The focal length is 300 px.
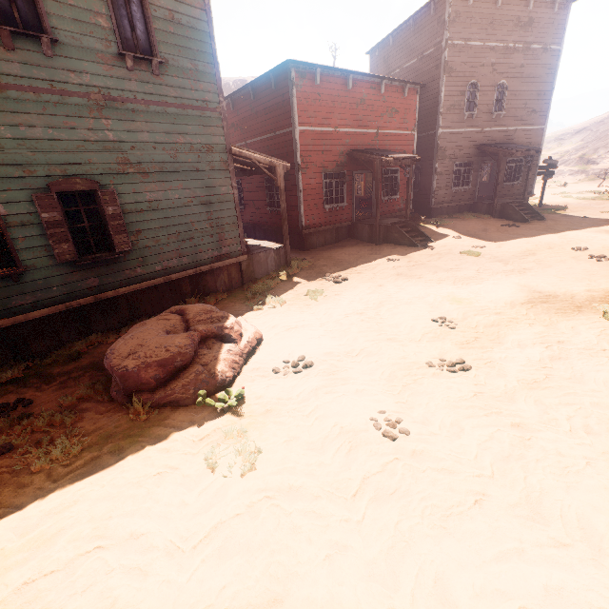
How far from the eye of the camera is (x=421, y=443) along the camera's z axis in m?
3.49

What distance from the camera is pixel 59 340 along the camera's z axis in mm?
6816

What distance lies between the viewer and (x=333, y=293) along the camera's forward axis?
29.1 feet

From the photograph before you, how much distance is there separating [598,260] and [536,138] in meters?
14.3

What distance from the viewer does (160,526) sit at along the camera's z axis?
2648 millimetres

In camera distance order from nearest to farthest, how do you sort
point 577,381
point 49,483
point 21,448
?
point 49,483 < point 21,448 < point 577,381

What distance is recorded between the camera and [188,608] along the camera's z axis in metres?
2.05

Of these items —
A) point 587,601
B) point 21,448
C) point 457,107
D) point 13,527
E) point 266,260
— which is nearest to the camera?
point 587,601

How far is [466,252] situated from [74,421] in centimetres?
1239

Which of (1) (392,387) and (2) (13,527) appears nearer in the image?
(2) (13,527)

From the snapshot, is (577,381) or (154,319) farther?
(154,319)

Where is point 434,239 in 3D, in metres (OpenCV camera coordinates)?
(6.08, -3.05, 14.24)

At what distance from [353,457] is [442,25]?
21.2m

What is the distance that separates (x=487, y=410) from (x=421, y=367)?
1331 mm

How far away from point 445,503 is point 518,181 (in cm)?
2361

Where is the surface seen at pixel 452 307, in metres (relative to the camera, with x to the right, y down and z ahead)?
(3.60, 0.08, 7.40)

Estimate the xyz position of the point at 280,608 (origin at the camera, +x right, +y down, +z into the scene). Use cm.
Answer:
(-16, 203, 203)

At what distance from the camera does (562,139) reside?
201ft

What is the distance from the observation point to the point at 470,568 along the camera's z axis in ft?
7.16

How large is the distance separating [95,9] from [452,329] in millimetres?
9677

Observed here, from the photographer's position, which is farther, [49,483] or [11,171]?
[11,171]

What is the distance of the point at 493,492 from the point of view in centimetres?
279

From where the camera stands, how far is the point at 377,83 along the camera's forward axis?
45.7 feet
